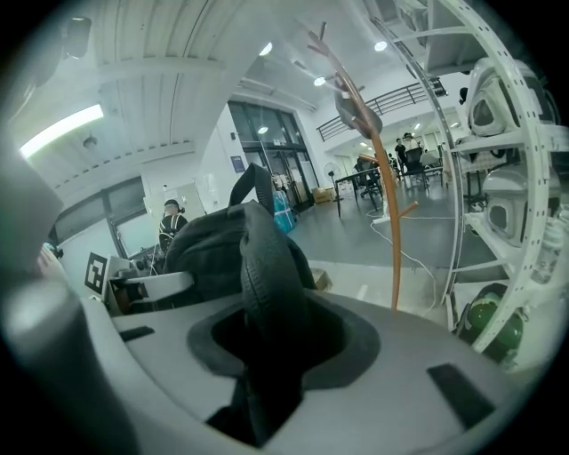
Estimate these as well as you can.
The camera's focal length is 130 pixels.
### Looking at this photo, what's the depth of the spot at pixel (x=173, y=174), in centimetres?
About 210.4 centimetres.

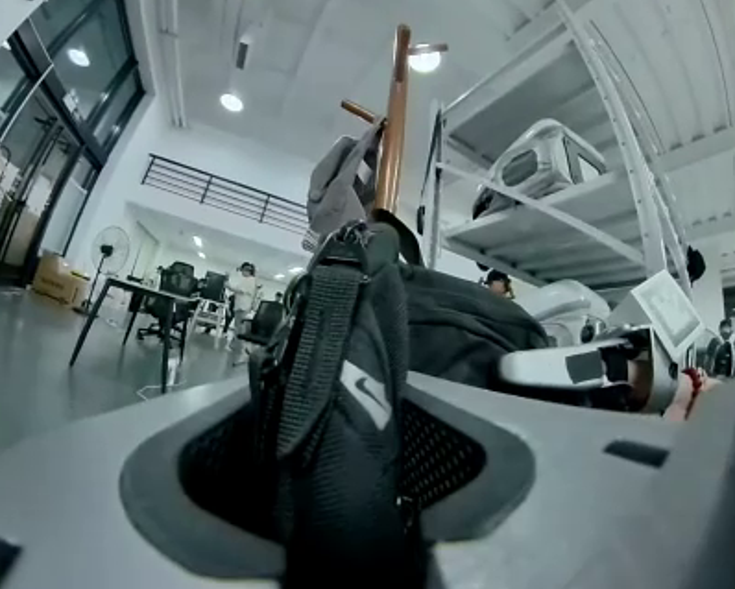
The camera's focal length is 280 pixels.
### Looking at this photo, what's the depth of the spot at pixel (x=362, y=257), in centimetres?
About 10.6 centimetres.

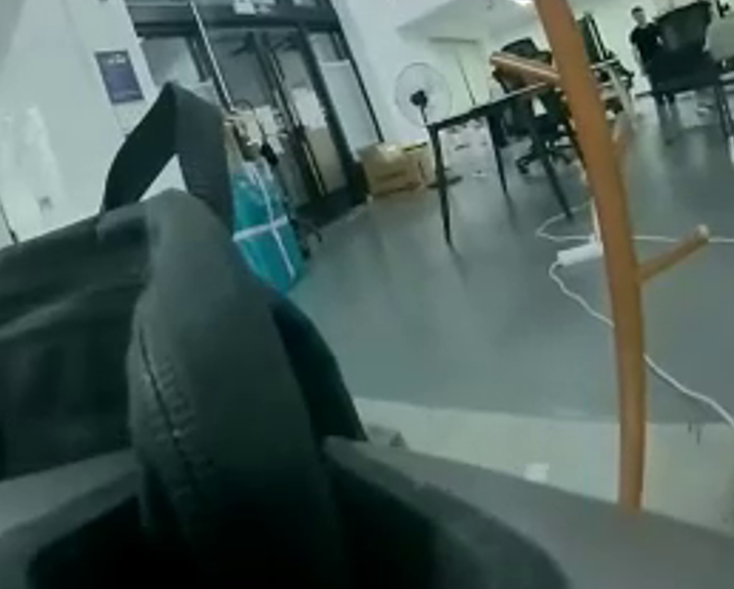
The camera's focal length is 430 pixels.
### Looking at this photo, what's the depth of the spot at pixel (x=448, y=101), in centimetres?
About 452.0 centimetres.

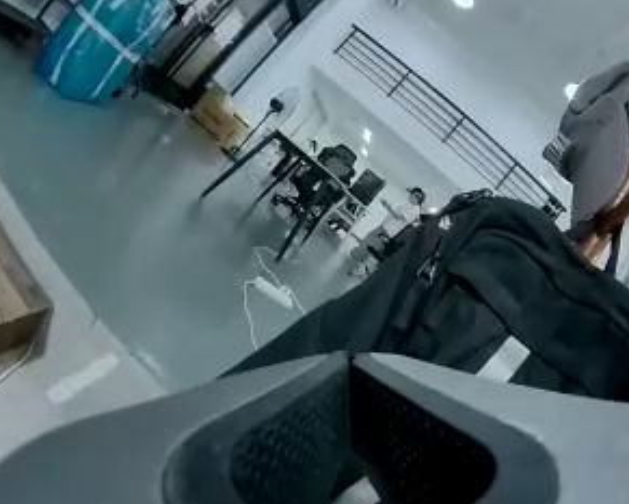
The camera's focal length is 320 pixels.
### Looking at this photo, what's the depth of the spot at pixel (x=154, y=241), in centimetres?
About 139.7 centimetres.

